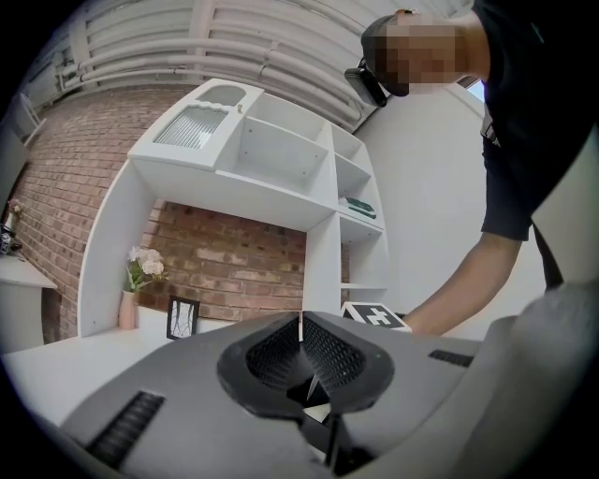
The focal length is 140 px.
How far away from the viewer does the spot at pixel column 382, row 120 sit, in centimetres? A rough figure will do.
The camera sees the spot at pixel column 382, row 120 at a depth of 109 cm.
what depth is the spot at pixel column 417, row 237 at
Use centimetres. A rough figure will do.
The estimated depth of the spot at pixel column 417, row 237 from the camera is 75 cm.
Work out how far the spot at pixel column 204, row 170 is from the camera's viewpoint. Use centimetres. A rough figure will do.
Along the camera's viewing axis, the spot at pixel column 204, row 170 is 32 cm out.
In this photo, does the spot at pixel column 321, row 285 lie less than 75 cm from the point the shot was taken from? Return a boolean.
True
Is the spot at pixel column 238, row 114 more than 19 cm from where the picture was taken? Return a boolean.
True
